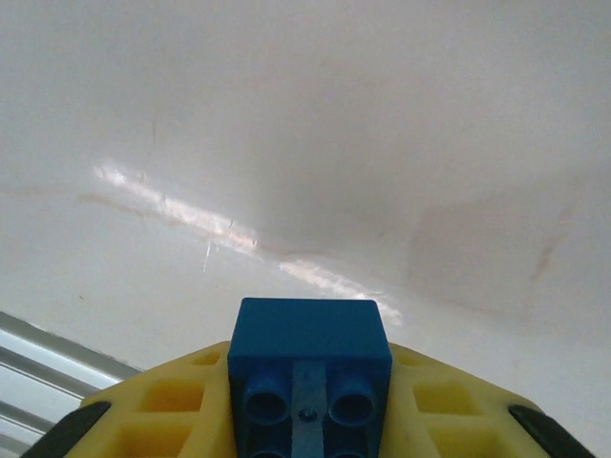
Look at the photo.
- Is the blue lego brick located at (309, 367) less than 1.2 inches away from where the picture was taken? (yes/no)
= No.
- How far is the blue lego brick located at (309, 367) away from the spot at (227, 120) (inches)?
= 3.5
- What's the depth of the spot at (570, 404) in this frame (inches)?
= 6.0
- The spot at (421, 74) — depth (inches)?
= 4.7
